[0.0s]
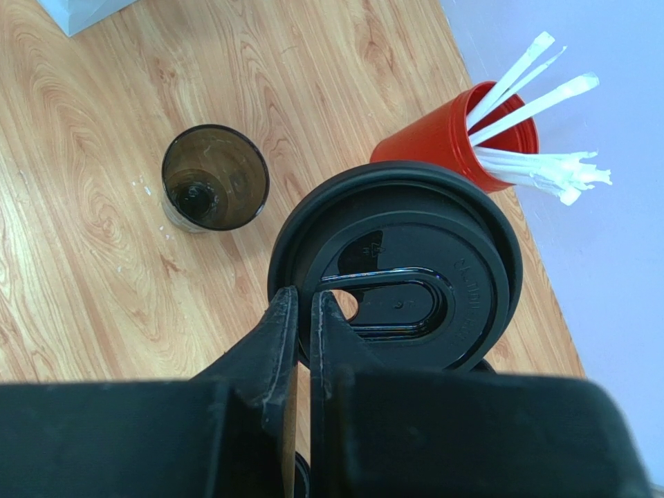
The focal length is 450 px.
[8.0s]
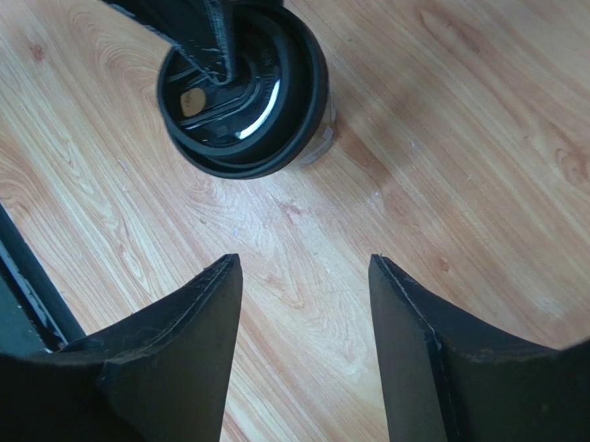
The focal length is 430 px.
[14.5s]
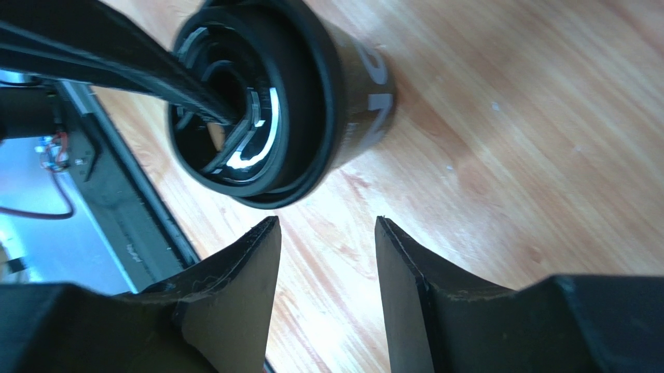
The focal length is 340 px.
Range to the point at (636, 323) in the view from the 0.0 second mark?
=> 0.609 meters
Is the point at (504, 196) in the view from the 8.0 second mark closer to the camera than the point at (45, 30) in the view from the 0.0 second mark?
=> yes
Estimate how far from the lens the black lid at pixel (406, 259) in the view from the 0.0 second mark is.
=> 0.148 meters
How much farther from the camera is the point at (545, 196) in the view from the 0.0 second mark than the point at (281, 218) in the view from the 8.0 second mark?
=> 0.333 meters
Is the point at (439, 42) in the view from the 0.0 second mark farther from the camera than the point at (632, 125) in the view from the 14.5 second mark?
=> yes
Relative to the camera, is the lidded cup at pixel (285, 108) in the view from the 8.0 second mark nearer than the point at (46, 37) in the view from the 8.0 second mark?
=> yes
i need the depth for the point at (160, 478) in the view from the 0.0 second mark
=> 0.029 meters
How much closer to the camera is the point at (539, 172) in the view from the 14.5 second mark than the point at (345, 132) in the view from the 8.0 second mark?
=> 0.124 meters
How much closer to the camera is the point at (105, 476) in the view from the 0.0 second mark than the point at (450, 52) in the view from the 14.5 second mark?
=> 0.149 meters
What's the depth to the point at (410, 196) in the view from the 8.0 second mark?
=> 0.281 meters
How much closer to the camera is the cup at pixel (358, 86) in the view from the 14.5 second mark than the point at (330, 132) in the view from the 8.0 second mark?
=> 0.150 meters
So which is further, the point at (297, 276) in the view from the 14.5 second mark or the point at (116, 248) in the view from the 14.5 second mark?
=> the point at (116, 248) in the view from the 14.5 second mark
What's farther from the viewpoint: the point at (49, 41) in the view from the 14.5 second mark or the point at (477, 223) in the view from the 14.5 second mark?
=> the point at (477, 223) in the view from the 14.5 second mark
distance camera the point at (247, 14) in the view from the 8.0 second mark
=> 0.191 meters
